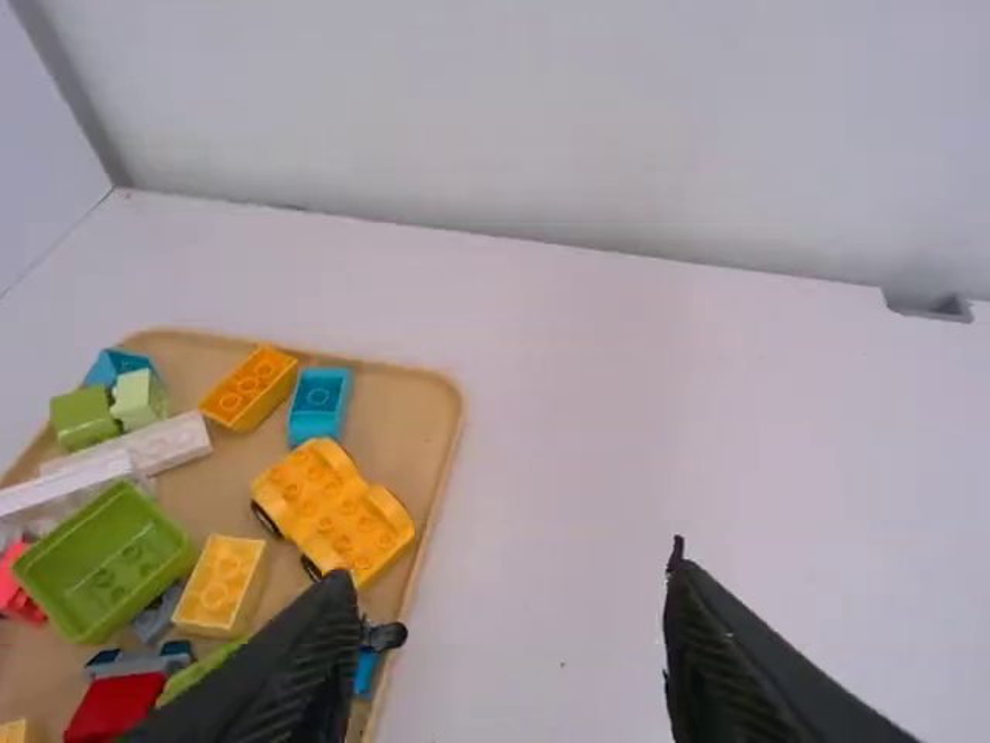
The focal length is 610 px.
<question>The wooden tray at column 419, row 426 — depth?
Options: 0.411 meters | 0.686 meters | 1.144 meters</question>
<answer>0.411 meters</answer>
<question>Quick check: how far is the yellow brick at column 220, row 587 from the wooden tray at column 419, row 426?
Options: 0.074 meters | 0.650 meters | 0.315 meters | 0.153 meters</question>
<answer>0.153 meters</answer>
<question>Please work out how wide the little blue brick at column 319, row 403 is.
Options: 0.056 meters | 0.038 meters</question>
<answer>0.038 meters</answer>
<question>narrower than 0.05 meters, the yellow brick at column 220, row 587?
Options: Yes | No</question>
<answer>Yes</answer>
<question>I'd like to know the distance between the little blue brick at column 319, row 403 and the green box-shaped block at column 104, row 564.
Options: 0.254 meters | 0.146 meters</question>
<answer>0.146 meters</answer>
